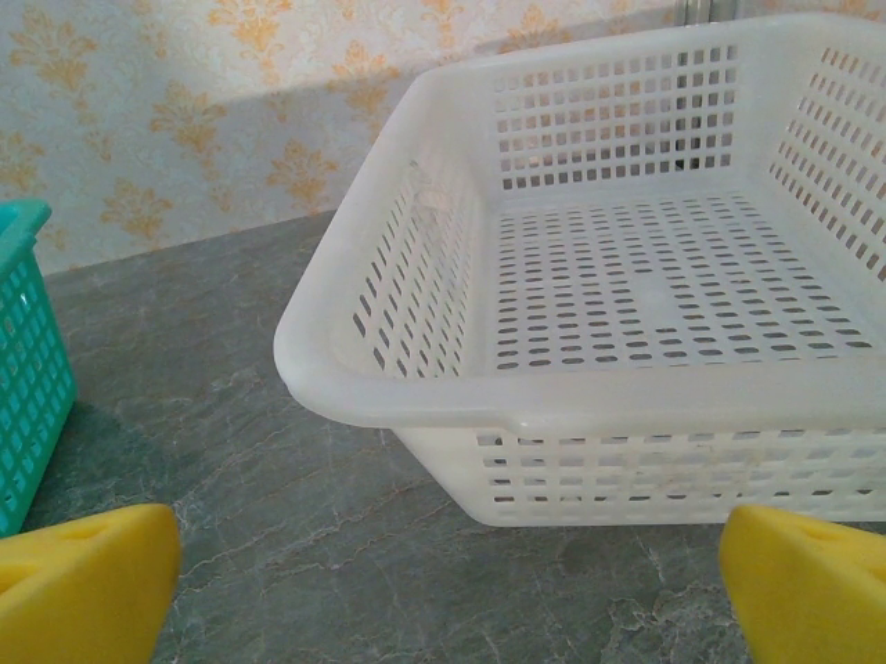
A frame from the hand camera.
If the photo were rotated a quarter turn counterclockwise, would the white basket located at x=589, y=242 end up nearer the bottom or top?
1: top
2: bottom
1
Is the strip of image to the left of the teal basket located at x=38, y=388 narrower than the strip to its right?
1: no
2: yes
2
